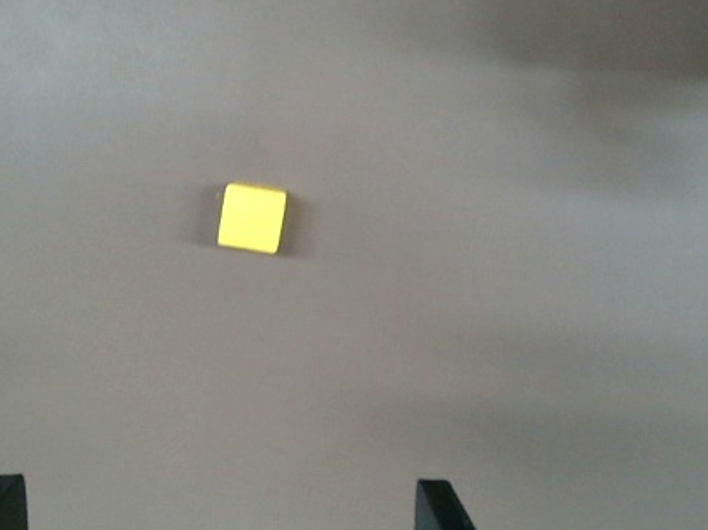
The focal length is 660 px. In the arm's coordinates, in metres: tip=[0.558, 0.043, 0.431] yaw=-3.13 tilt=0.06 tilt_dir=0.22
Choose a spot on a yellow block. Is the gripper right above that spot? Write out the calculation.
Yellow block: at (253, 209)
Spot straight below the gripper: (283, 259)
Error right in the image ≈ -0.022 m
Error up in the image ≈ 0.047 m
Image right, in the arm's axes = (cos(yaw), sin(yaw)) = (cos(-3.13), sin(-3.13)) = (-1.000, -0.012)
Image up, in the arm's axes = (-sin(yaw), cos(yaw)) = (0.012, -1.000)
Move = error right · image right + error up · image up = -0.022 · (-1.000, -0.012) + 0.047 · (0.012, -1.000) = (0.023, -0.047) m
Goal = tip + move = (0.558, 0.043) + (0.023, -0.047) = (0.581, -0.004) m
Distance to move = √(0.023² + (-0.047)²) = 0.052 m
Lined up (within 0.02 m)? 0.052 ≥ 0.02, so no
